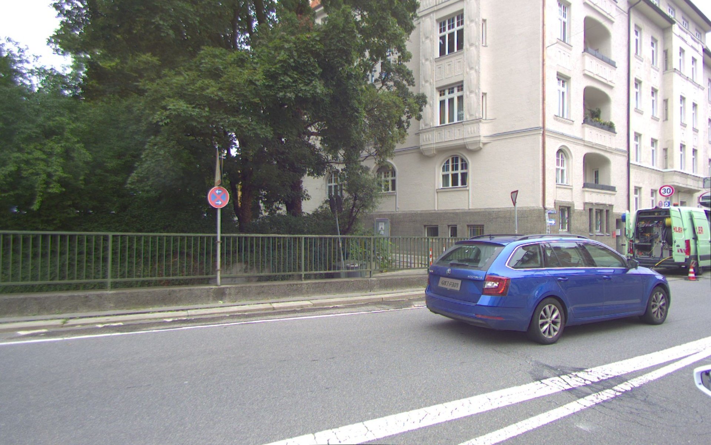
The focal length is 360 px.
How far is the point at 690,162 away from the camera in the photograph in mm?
30156

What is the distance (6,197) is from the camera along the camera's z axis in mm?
10467

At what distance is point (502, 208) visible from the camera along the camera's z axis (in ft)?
64.6

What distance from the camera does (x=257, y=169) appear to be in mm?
11243

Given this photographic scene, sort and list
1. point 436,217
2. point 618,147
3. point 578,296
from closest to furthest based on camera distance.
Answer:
1. point 578,296
2. point 436,217
3. point 618,147

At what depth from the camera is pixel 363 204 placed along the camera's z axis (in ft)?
48.4

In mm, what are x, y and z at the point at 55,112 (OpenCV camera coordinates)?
(-8370, -3000, 10090)

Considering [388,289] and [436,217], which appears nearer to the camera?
[388,289]

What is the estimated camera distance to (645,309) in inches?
241

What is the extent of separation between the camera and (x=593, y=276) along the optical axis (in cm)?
541

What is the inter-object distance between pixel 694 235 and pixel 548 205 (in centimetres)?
610

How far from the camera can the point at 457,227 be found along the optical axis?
21.3 meters

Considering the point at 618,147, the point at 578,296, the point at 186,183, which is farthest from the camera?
the point at 618,147

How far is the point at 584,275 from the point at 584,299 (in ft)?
1.09

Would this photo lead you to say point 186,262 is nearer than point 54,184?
No

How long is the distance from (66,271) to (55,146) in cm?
380

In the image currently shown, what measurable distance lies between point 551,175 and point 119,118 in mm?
19485

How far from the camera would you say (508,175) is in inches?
771

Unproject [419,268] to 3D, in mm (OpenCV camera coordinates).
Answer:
(926, 626, 5496)

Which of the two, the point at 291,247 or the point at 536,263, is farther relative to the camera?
the point at 291,247

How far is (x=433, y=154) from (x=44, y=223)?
61.1 ft

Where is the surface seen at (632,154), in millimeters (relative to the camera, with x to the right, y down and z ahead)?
(19358, -4758, 25741)

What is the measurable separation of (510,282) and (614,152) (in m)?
24.5
